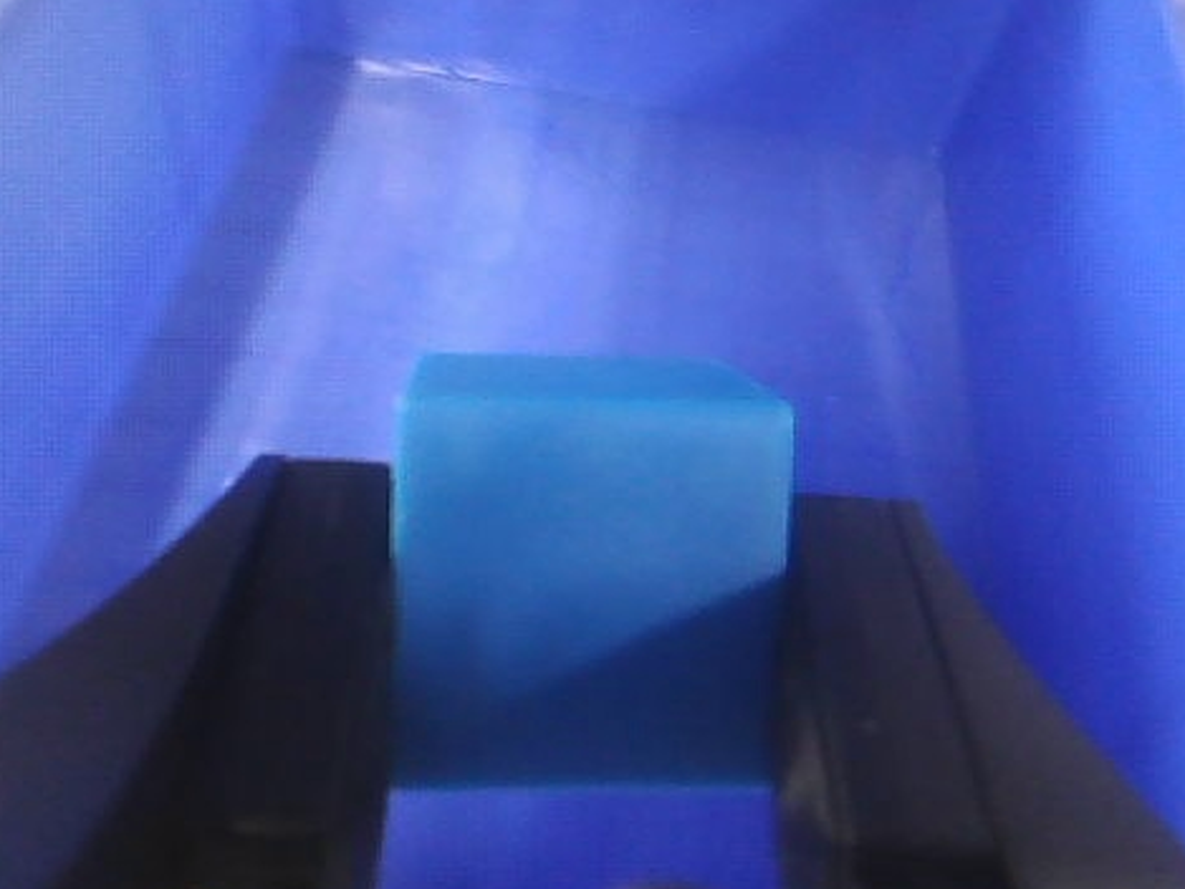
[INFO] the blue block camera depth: 10.0 cm
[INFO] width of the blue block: 3.1 cm
